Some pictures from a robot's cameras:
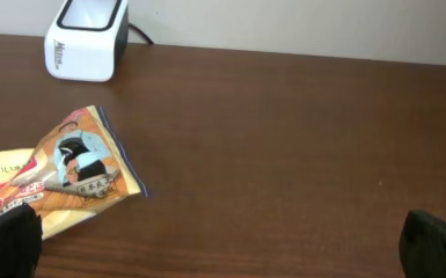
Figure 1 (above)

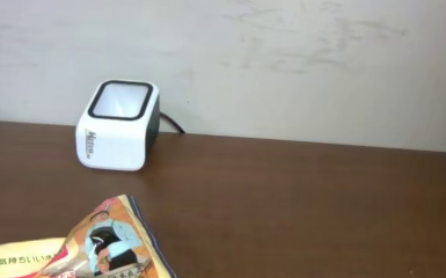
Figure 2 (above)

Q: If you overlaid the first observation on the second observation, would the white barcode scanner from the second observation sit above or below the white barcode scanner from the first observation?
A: below
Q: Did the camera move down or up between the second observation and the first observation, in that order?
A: down
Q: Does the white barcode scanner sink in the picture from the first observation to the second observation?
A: yes
